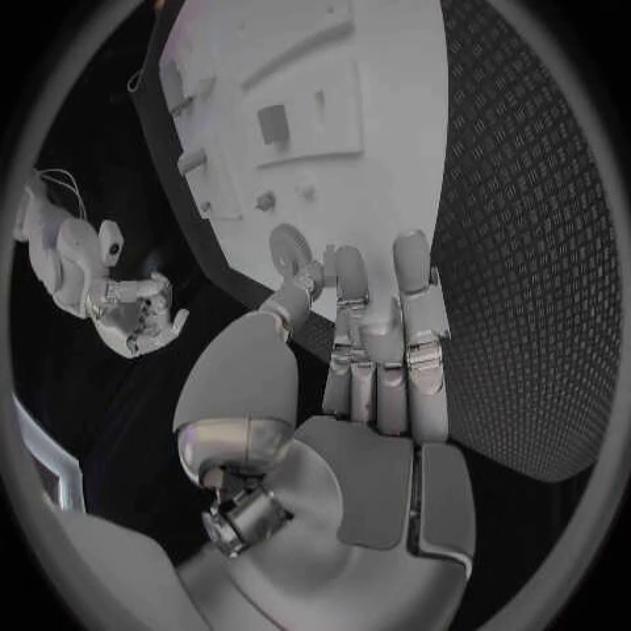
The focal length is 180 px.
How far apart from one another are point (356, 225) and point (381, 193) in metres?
0.032

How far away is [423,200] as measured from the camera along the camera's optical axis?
0.328ft

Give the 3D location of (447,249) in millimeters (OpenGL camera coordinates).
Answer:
(100, 40, -111)

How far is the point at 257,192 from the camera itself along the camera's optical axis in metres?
0.180

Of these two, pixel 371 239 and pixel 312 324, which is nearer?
pixel 371 239

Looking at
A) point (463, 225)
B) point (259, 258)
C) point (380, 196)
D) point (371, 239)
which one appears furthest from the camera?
point (259, 258)

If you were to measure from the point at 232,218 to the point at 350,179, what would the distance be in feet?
0.638

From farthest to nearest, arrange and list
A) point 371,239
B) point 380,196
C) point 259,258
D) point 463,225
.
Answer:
point 259,258 → point 371,239 → point 380,196 → point 463,225

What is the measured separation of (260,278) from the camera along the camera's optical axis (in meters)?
0.304

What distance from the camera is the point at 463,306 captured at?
0.121 m

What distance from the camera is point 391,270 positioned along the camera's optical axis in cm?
14.9

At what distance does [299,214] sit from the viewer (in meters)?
0.166

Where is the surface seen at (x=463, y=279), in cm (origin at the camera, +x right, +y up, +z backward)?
(11.4, 2.2, -11.1)

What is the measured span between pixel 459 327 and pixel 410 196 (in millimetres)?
105

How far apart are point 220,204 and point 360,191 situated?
21.3cm

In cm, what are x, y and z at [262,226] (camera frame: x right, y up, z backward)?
(-7.1, 9.1, -21.3)

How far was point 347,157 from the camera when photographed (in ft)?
0.360

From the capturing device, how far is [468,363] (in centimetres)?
14.3

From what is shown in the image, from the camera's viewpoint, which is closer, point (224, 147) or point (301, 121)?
point (301, 121)

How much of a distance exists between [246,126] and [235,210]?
10.5 centimetres

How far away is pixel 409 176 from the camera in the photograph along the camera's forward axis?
9.7 cm

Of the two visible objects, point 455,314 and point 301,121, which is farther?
point 455,314

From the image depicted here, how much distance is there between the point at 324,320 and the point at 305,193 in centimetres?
15.2
